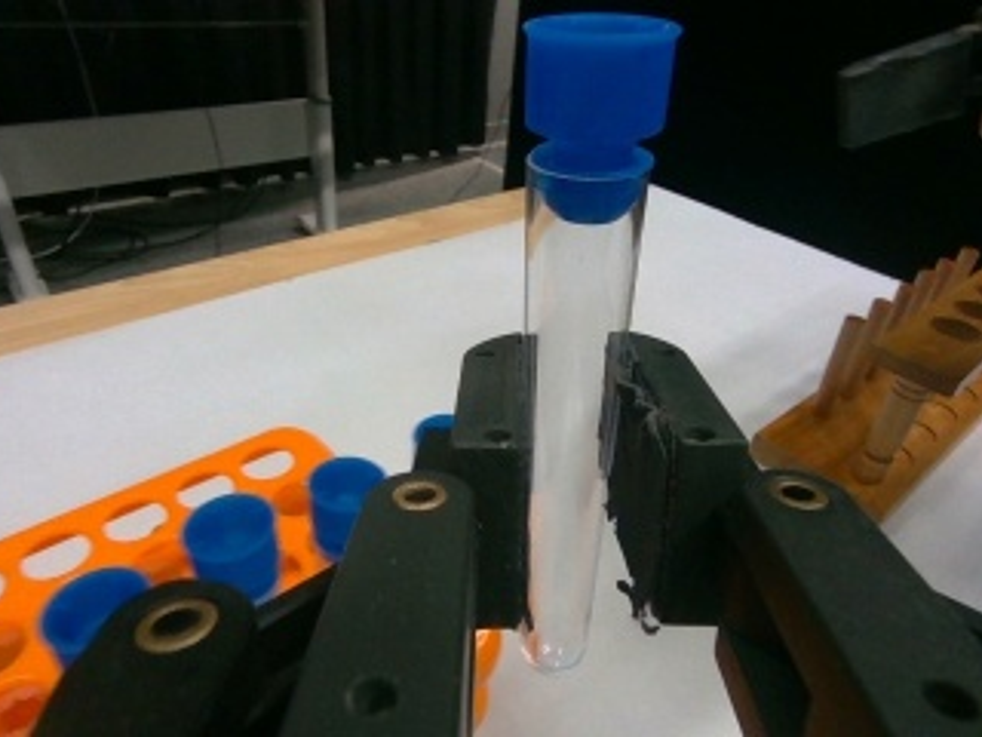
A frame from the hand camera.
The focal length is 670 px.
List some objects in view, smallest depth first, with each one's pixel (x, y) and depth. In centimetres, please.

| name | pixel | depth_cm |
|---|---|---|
| blue cap | [596, 84] | 7.1 |
| blue cap | [231, 542] | 11.8 |
| blue cap | [339, 486] | 13.7 |

